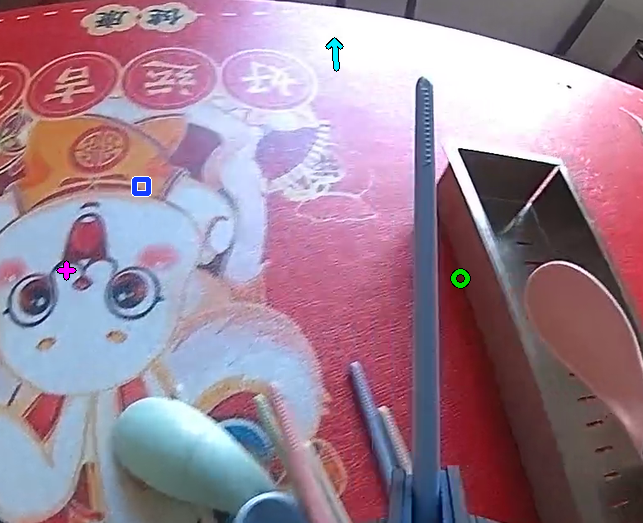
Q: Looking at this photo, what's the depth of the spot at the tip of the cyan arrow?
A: Approximately 16.7 inches
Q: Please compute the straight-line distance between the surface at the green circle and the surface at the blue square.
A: Approximately 7.6 inches
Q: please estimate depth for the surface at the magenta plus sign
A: Approximately 9.4 inches
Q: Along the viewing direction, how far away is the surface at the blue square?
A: Approximately 11.1 inches
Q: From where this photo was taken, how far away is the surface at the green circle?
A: Approximately 11.4 inches
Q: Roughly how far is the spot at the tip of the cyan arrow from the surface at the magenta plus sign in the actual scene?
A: Approximately 11.9 inches
